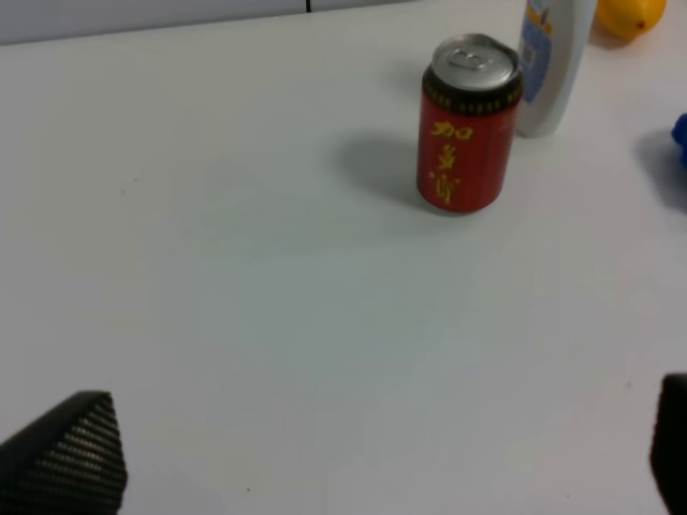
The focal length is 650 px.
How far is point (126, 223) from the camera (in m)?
0.490
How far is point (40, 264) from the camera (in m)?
0.467
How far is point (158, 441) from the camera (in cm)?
37.9
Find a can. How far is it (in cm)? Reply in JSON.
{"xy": [473, 75], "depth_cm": 40.8}
